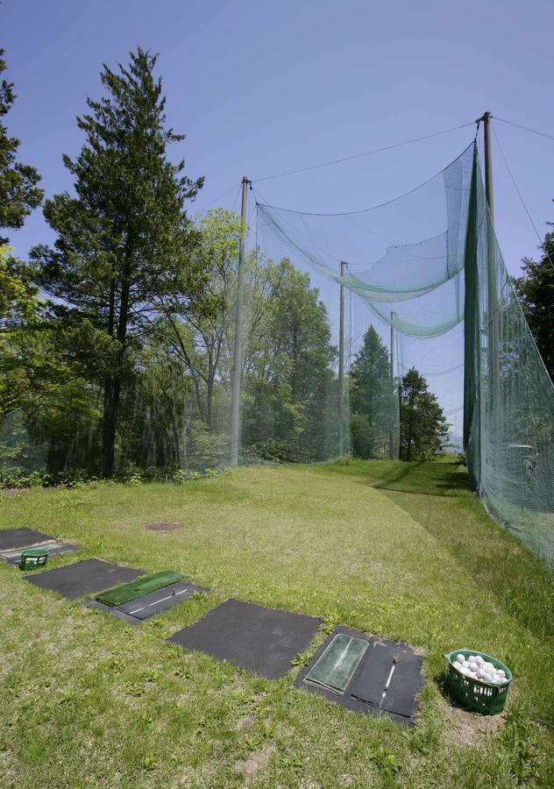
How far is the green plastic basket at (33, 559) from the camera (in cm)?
306.8
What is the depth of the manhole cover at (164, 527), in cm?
450.8
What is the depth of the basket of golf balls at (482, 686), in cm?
164.6
